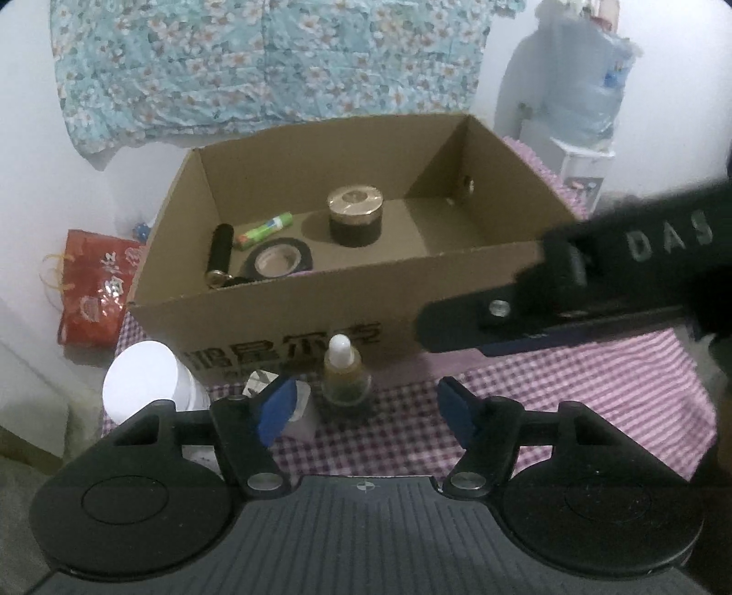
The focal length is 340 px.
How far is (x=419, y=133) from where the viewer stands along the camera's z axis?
0.331 meters

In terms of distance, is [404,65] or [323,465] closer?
[323,465]

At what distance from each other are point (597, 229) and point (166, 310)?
0.637ft

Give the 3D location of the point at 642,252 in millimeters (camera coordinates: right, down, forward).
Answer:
(64, -13, 60)

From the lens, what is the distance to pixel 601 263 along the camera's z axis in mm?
70

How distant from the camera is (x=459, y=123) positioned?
12.77 inches

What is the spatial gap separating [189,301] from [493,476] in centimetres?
16.4

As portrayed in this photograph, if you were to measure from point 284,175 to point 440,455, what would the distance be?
303 mm

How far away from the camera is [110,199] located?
2.755 ft

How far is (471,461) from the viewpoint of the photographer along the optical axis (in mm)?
70

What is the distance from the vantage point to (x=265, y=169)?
326 mm

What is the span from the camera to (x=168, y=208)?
22.3 cm

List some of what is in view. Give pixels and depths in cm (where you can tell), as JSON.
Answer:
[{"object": "red bag", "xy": [97, 292], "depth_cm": 55.3}, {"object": "black cylinder", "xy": [220, 251], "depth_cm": 31.0}, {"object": "gold lid", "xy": [355, 215], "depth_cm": 31.7}, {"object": "small dropper bottle", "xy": [344, 371]}, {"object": "floral cloth", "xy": [274, 63], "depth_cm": 68.2}, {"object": "small silvery packet", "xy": [259, 382]}]

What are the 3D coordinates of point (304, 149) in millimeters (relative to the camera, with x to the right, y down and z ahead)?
(-67, -161, 320)

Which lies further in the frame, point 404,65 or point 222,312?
point 404,65

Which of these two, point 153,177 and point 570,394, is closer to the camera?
point 570,394

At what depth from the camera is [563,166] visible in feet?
2.599

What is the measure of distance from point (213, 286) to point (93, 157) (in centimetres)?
92.0
